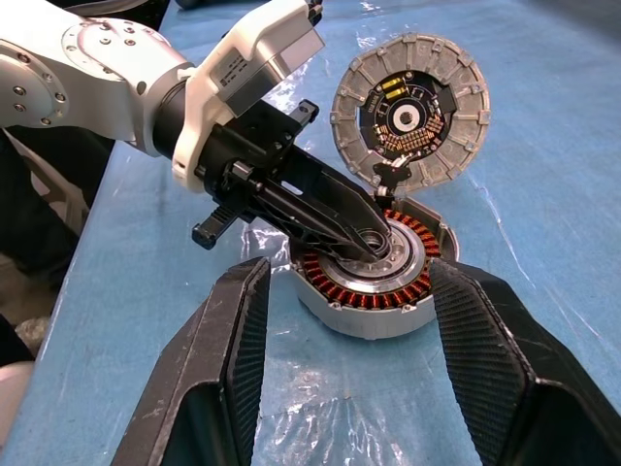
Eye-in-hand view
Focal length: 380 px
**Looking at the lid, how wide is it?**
~89 millimeters

